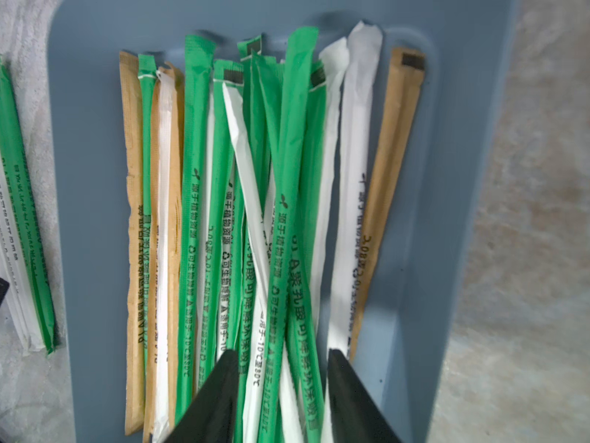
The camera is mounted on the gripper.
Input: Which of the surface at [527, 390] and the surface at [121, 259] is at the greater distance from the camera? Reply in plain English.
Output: My answer is the surface at [121, 259].
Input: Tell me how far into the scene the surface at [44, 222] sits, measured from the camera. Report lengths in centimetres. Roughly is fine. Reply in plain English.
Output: Roughly 21 centimetres.
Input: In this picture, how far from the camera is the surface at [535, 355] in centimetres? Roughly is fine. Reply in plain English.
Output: The surface at [535, 355] sits about 10 centimetres away.
